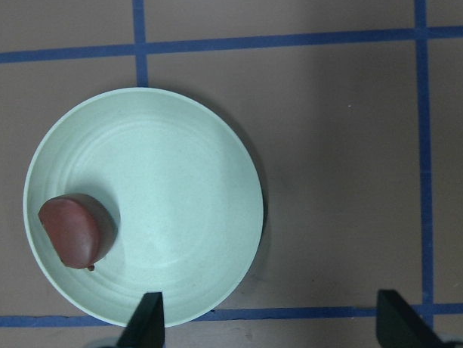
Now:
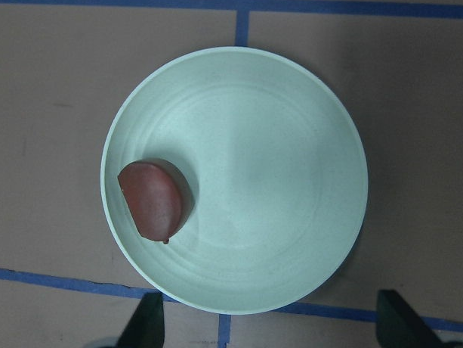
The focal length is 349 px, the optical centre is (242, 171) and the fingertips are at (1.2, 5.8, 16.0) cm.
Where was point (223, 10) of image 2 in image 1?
[123, 56]
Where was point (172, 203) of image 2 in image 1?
[90, 232]
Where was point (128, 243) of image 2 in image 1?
[57, 275]
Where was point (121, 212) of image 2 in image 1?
[48, 246]
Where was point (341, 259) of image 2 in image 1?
[249, 263]
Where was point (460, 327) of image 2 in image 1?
[369, 312]
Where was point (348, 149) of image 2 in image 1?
[244, 165]
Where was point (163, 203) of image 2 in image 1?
[81, 232]
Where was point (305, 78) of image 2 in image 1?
[196, 108]
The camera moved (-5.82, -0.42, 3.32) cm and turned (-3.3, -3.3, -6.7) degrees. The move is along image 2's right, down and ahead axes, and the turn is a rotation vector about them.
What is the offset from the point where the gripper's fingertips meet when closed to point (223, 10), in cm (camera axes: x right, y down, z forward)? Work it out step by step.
Same point in image 1: (123, 56)
Lens distortion: small
With the camera's turn undone = (123, 56) rotated by (3.3, 3.3, 6.7) degrees = (158, 23)
Parallax in x = 158 - 223 = -65 px
Pixels from centre = 158 - 242 = -84 px
Depth = (focal length * move right - pixels from centre * move ahead) / parallax = (349 * (-5.82) - (-84) * 3.32) / (-65) = (-2031.18 - (-278.88)) / (-65) = -1752.3 / (-65) = 27.0 cm
Right of the camera = (x - centre x) * depth / focal length = (223 - 242) * 27.0 / 349 = -1.5 cm
Down from the camera = (y - centre y) * depth / focal length = (10 - 171) * 27.0 / 349 = -12.5 cm
Offset = (right, down, depth) - fingertips = (-1.5, -12.5, 27.0) - (1.2, 5.8, 16.0) = (-2.7, -18.3, 11.0) cm
Would the fingertips close on that exact spot? no
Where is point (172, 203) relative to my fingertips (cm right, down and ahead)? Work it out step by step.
Same point in image 1: (90, 232)
Lens distortion: small
With the camera's turn undone = (90, 232) rotated by (3.3, 3.3, 6.7) degrees = (110, 194)
Parallax in x = 110 - 172 = -62 px
Pixels from centre = 110 - 242 = -132 px
Depth = (focal length * move right - pixels from centre * move ahead) / parallax = (349 * (-5.82) - (-132) * 3.32) / (-62) = (-2031.18 - (-438.24)) / (-62) = -1592.94 / (-62) = 25.7 cm
Right of the camera = (x - centre x) * depth / focal length = (172 - 242) * 25.7 / 349 = -5.2 cm
Down from the camera = (y - centre y) * depth / focal length = (203 - 171) * 25.7 / 349 = 2.4 cm
Offset = (right, down, depth) - fingertips = (-5.2, 2.4, 25.7) - (1.2, 5.8, 16.0) = (-6.4, -3.4, 9.7) cm
Would the fingertips close on that exact spot? no
